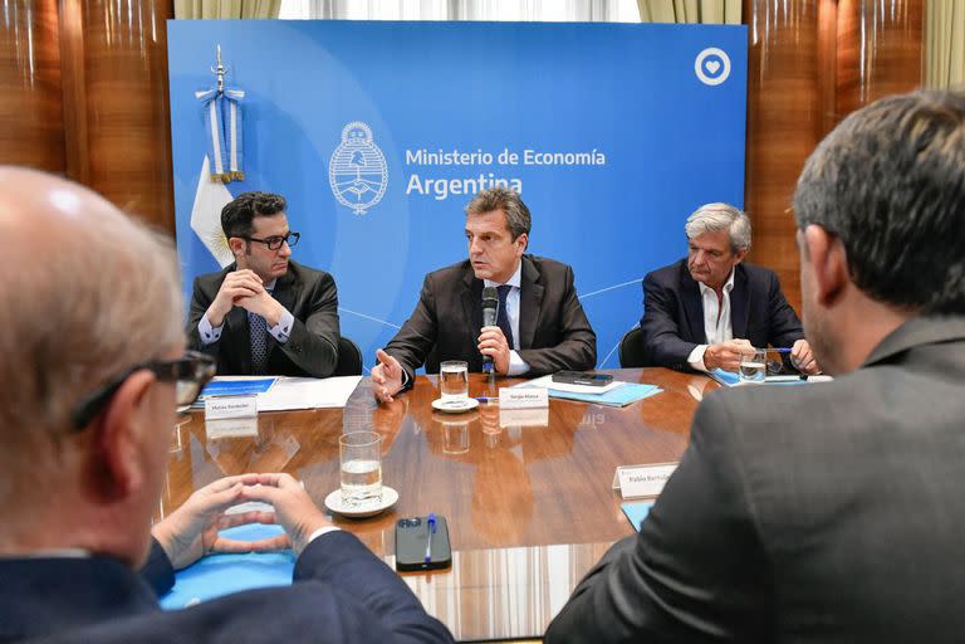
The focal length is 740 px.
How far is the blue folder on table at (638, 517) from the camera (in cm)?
155.6
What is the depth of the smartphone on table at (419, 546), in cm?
139.6
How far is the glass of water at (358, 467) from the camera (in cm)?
162.3
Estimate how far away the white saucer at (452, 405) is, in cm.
243.0
